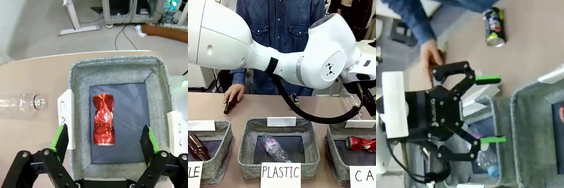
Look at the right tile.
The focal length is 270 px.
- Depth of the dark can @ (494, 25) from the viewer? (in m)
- 0.743 meters
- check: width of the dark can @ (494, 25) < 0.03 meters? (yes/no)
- No
